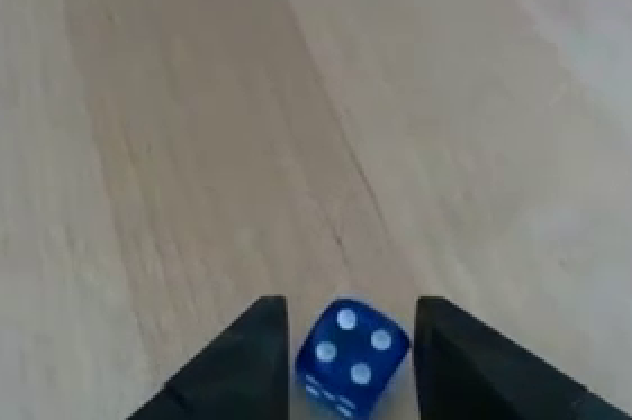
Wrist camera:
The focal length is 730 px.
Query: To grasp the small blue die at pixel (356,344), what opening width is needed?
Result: 1.4 centimeters
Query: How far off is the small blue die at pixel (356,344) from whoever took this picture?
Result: 11.3 centimeters
